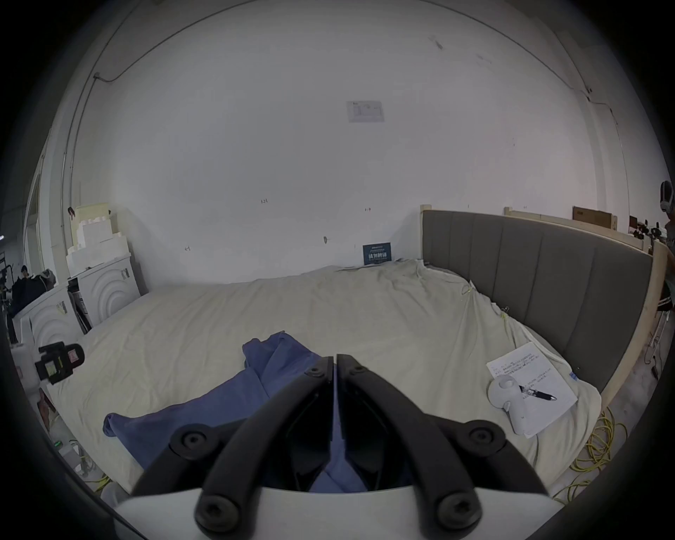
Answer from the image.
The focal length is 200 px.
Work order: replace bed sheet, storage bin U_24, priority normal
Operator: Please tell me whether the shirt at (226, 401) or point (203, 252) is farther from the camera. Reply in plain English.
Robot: Depth comparison of the shirt at (226, 401) and point (203, 252): the farther is point (203, 252).
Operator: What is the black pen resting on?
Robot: The pen is resting on a sheet of white paper with writing on it.
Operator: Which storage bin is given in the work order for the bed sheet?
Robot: U_24
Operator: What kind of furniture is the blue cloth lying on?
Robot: It is lying on a bed covered with a pale sheet.
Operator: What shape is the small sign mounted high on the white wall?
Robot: Rectangular
